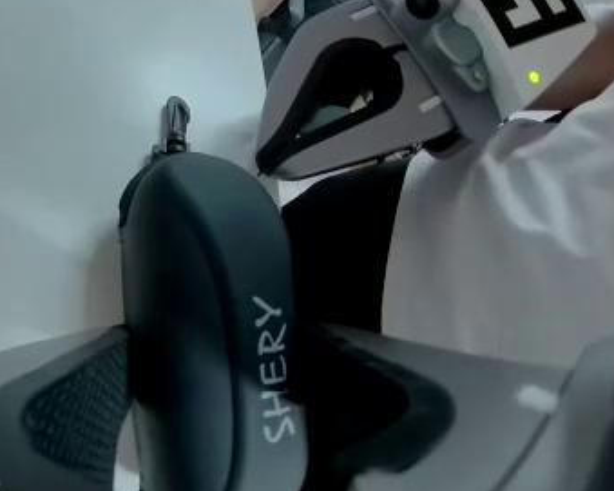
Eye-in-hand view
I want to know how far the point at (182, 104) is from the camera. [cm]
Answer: Roughly 13.9 cm
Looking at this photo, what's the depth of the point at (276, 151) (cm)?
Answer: Roughly 13.9 cm
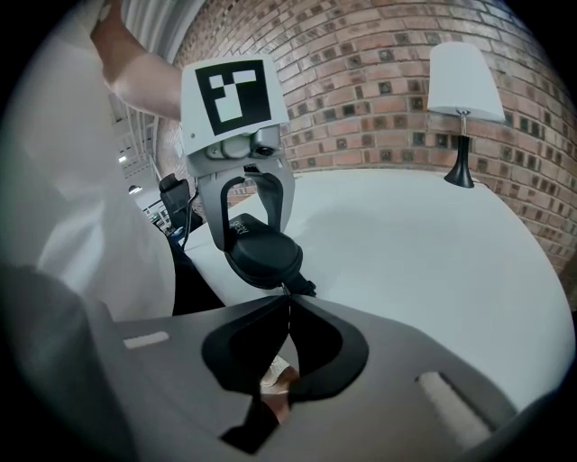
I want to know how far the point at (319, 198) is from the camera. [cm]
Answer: Roughly 33.3 cm
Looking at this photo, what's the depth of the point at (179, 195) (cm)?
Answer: Roughly 137.9 cm
